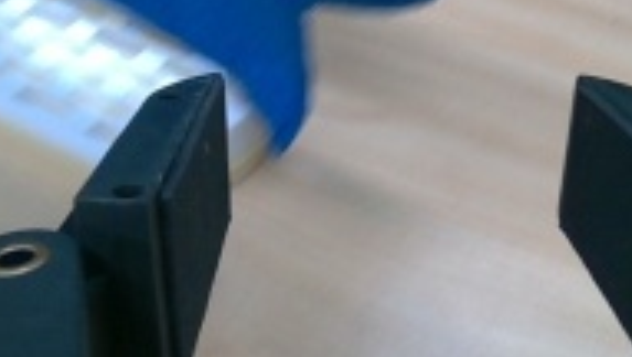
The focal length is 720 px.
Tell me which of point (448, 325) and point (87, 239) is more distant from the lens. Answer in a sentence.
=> From the camera's viewpoint, the farther of point (448, 325) and point (87, 239) is point (448, 325).
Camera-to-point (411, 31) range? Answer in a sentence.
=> Point (411, 31) has a depth from the camera of 27.9 cm.
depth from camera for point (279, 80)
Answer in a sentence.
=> The scene depth at point (279, 80) is 18.0 cm.
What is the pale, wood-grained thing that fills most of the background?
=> A wooden-looking surface, likely a tabletop
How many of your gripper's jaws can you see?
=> Two
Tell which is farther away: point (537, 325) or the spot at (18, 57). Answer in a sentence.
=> Seen from the camera, of point (537, 325) and the spot at (18, 57) the further one is the spot at (18, 57).
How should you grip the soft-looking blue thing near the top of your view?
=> Close your jaws on it gently and avoid catching the pale object beside it.
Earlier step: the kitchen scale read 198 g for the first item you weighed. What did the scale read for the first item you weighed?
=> 198 g
